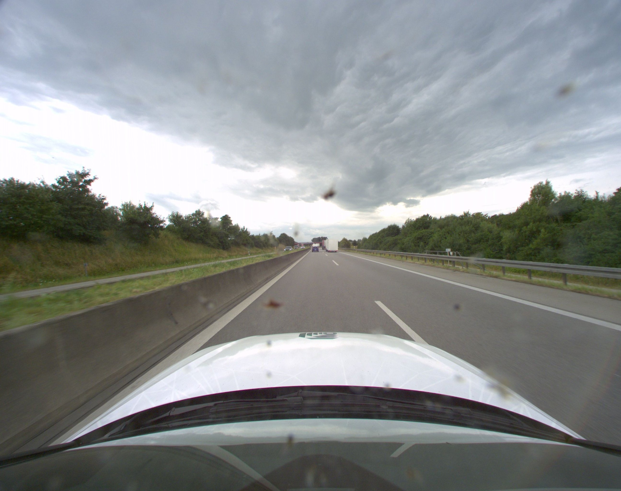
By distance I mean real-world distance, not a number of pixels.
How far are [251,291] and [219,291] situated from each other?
199 cm

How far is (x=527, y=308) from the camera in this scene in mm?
5329

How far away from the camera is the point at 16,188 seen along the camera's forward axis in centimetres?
1771

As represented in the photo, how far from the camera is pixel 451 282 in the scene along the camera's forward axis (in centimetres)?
894

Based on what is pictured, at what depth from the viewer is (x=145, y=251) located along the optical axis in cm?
2931

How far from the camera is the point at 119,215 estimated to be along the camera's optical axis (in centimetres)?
3316

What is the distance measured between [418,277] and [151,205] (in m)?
34.4

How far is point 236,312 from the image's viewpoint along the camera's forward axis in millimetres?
5412

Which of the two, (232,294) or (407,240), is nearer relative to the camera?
(232,294)

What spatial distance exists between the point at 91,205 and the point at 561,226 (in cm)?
5202

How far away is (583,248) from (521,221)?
30.3ft

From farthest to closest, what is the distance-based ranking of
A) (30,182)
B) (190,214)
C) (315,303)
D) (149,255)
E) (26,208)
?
1. (190,214)
2. (149,255)
3. (30,182)
4. (26,208)
5. (315,303)

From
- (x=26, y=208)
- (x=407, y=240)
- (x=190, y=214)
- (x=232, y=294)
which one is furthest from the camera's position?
(x=407, y=240)

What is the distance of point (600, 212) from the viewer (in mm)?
24297

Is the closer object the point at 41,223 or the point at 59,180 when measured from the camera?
the point at 41,223

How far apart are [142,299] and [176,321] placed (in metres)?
0.74

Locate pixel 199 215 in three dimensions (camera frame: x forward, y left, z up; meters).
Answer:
(46.55, 23.06, 5.59)

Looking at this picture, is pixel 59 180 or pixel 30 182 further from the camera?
pixel 59 180

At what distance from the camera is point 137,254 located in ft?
90.0

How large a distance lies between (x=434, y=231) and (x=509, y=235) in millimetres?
27189

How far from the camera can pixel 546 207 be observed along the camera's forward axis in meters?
28.8

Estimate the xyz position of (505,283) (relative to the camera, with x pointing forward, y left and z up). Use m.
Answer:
(8.53, -7.01, -1.45)

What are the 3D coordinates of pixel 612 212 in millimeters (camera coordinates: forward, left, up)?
(26538, -33965, 3546)
